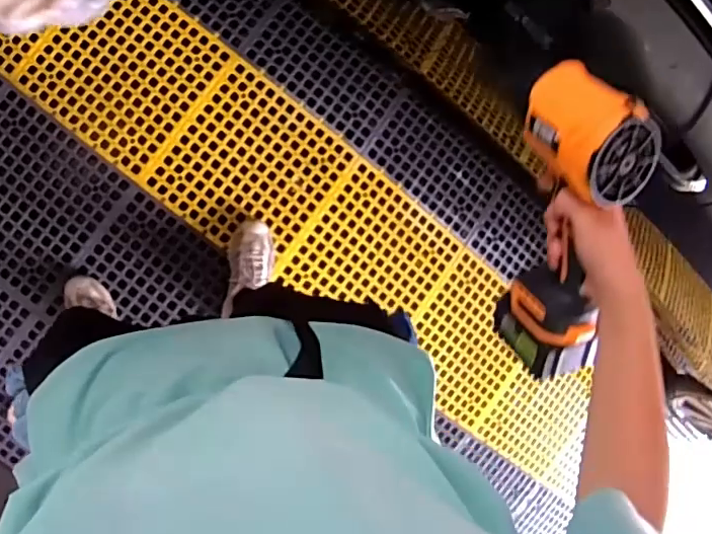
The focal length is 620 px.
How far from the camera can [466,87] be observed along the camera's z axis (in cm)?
150.5

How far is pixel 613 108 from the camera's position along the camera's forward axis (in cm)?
48.6

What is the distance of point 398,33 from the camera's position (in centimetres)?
147.5

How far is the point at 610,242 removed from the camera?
0.54 metres

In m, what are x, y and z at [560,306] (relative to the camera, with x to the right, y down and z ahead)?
(0.210, 0.046, 0.612)

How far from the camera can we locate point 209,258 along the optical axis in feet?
5.00

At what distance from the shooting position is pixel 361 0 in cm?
145.1

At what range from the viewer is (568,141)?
0.51 metres

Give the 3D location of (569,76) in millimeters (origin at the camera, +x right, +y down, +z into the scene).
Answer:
(204, -161, 531)

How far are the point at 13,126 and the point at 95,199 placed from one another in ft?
0.89

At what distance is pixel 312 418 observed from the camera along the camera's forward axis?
0.40 meters

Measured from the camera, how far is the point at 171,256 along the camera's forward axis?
148.1 centimetres

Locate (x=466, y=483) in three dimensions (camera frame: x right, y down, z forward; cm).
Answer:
(8.2, 15.0, 41.1)
